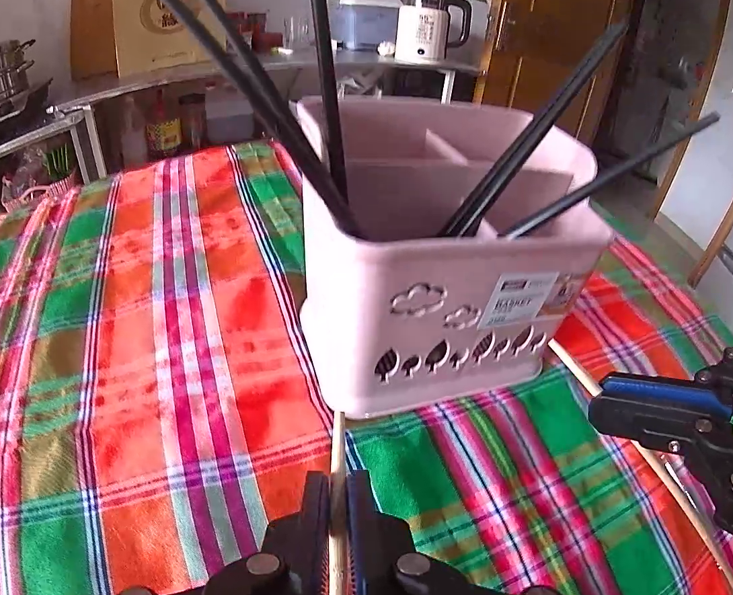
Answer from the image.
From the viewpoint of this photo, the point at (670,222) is 230.2 cm away.
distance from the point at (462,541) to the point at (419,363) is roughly 9.3 cm
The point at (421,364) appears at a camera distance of 21.0 cm.
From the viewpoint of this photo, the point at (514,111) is 22.7 cm away.
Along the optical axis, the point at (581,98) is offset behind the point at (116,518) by 128.9 cm.
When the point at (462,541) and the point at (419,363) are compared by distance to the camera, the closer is the point at (462,541).
